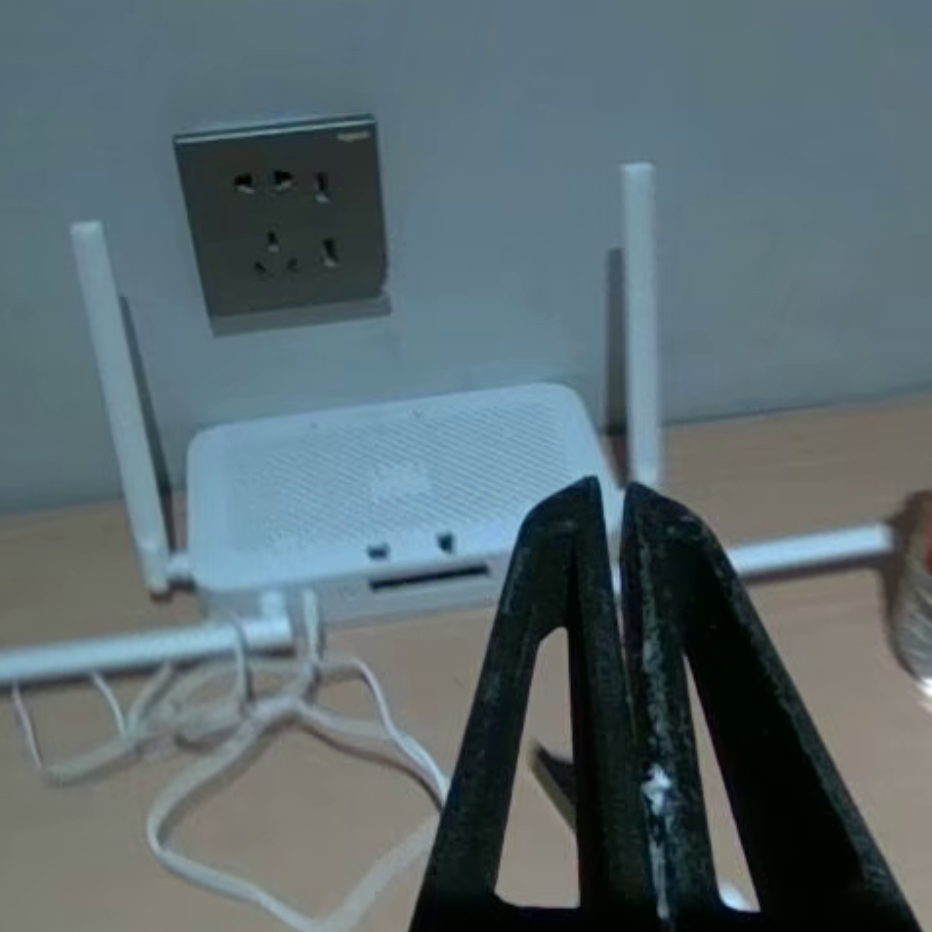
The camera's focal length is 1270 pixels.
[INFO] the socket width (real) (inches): 3
